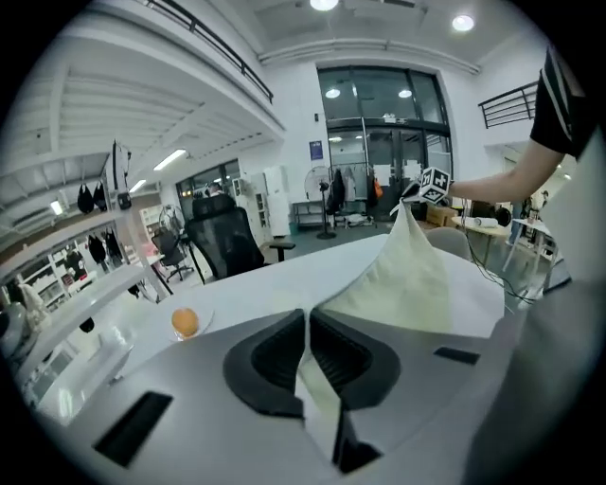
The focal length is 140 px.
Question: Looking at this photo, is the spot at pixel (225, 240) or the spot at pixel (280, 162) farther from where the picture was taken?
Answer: The spot at pixel (280, 162)

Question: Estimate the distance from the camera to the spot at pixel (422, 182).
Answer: 0.38 m

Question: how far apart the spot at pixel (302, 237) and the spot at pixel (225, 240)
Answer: 2.22 m

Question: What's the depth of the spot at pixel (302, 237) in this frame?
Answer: 3.18 m

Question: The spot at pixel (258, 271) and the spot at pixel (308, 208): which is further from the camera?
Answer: The spot at pixel (308, 208)

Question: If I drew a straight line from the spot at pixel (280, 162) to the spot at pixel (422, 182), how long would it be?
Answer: 3.53 m

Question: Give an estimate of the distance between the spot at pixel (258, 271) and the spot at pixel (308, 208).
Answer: 3.09 m

